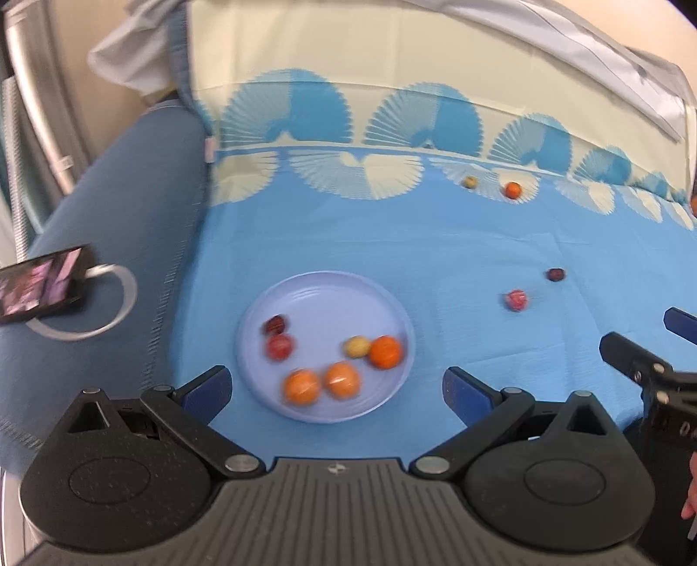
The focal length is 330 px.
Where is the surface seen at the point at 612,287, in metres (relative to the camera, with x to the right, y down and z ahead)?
(0.522, -0.005, 0.456)

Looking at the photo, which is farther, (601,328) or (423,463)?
(601,328)

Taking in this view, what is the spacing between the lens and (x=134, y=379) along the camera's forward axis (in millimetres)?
276

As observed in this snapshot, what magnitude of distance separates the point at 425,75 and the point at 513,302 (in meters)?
0.476

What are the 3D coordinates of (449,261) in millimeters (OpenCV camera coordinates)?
(172, -44, 484)

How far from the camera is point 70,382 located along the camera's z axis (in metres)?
0.198

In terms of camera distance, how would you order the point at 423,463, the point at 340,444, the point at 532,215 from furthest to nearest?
the point at 532,215
the point at 340,444
the point at 423,463

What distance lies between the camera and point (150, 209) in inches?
14.26

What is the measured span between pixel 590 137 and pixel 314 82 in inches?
28.84

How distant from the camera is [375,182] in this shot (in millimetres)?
604

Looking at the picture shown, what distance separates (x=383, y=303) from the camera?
411 mm

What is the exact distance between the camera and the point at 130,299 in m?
0.247

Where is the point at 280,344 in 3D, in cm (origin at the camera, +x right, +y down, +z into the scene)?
(-6.6, 6.1, 35.7)

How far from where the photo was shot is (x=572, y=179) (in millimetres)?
677

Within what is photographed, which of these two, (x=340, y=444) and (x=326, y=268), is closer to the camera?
(x=340, y=444)

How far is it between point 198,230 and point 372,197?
314mm

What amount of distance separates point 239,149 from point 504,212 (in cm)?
54.3

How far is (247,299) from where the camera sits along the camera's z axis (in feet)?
1.395

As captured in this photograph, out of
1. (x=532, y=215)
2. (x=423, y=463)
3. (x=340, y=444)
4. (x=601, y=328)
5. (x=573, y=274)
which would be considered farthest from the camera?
(x=532, y=215)

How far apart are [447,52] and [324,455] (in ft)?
2.372

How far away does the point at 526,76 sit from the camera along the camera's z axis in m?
0.523

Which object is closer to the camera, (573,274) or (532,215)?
(573,274)

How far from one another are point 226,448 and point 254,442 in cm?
27.9
